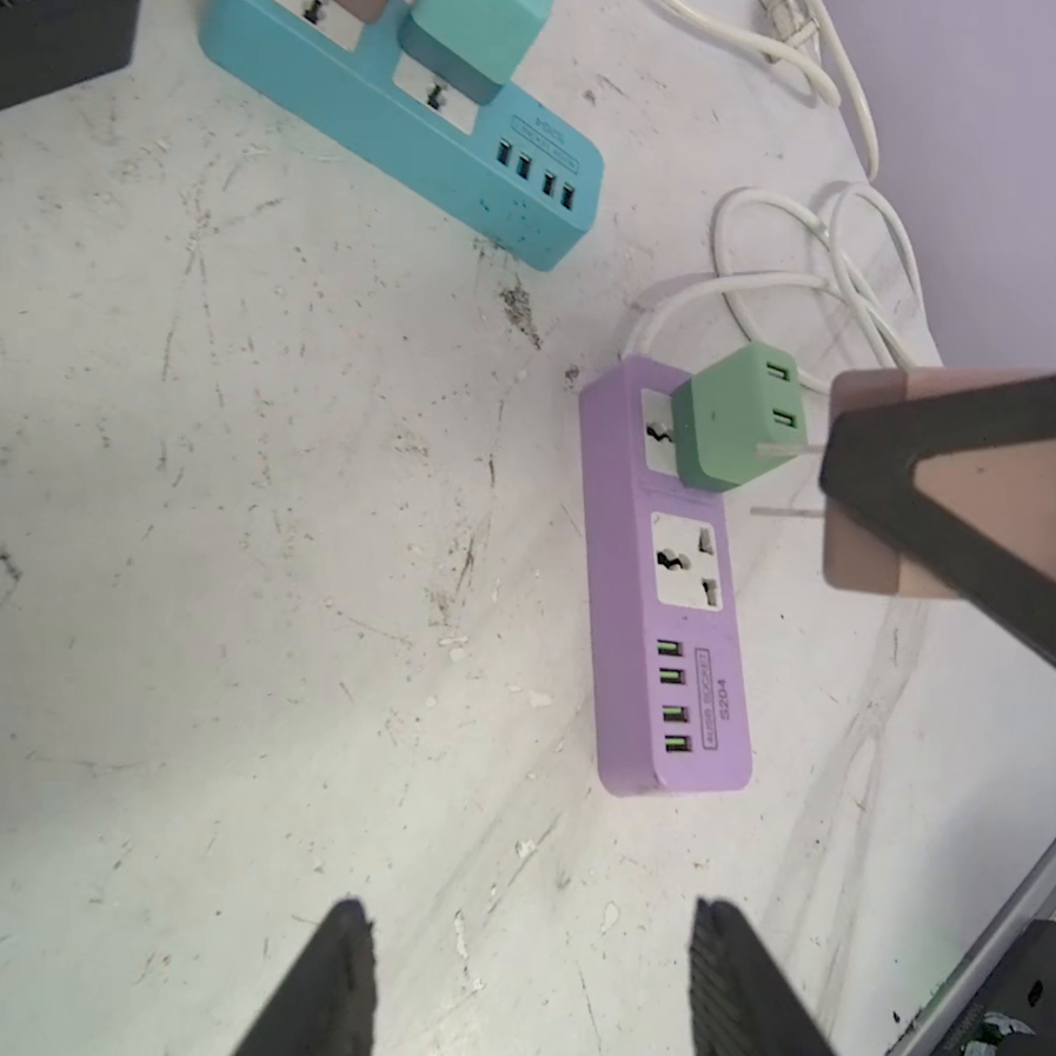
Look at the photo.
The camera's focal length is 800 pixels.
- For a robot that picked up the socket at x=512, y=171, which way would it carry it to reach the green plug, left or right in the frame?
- Right
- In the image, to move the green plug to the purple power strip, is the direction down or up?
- Down
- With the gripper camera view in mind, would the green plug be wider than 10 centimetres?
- No
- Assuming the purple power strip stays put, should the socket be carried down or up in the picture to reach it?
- Down
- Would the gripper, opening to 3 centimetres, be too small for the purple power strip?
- Yes
